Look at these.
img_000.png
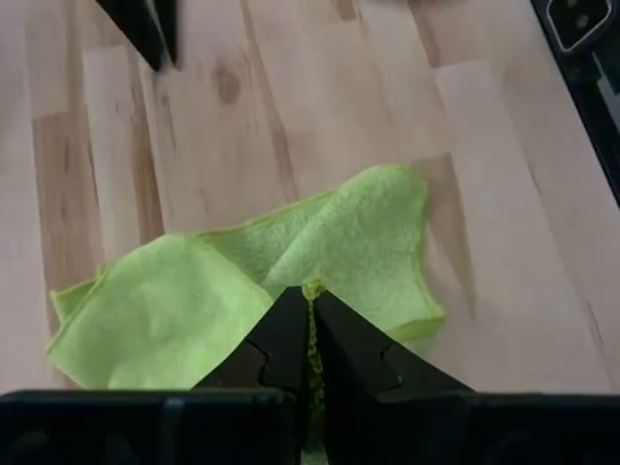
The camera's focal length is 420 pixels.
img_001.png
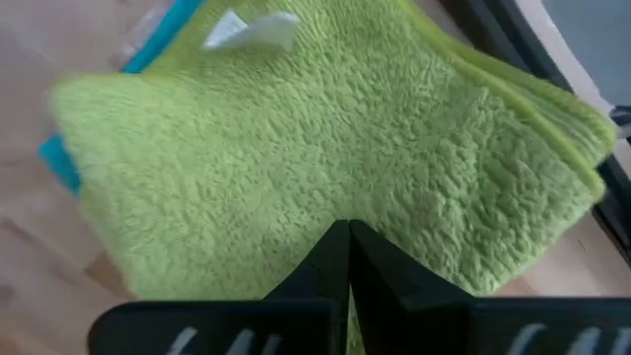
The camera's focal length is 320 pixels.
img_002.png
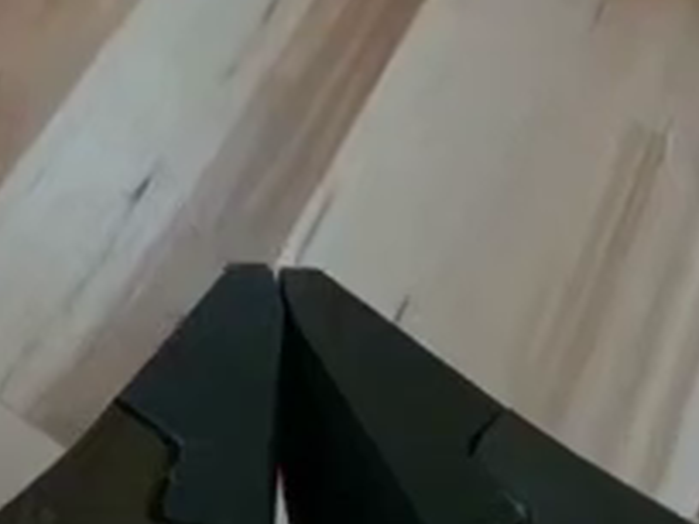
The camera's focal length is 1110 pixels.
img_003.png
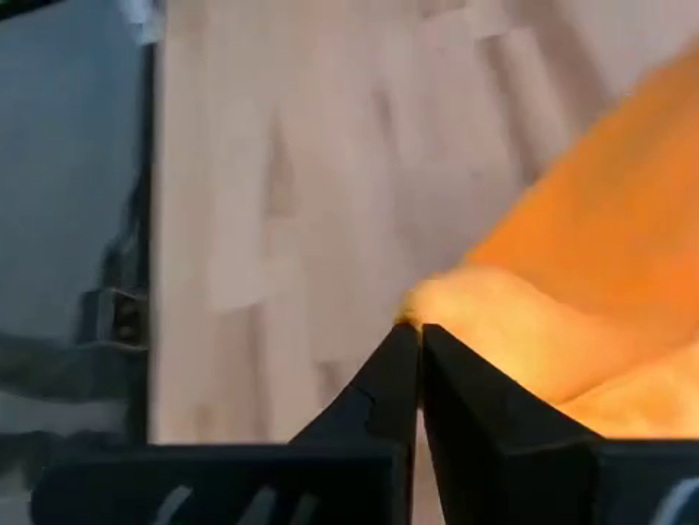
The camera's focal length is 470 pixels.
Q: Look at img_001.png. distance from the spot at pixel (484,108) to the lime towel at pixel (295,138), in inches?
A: 2.7 inches
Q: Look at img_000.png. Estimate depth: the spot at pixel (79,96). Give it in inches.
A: 12.2 inches
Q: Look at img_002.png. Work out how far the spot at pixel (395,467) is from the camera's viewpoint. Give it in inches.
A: 2.7 inches
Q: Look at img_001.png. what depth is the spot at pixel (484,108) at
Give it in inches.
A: 4.1 inches
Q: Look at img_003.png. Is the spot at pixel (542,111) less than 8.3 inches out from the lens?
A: no
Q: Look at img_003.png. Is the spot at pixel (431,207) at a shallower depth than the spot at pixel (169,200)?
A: yes
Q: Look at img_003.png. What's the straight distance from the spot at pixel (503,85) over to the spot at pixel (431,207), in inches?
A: 5.0 inches
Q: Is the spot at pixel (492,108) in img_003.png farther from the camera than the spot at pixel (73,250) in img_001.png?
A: yes
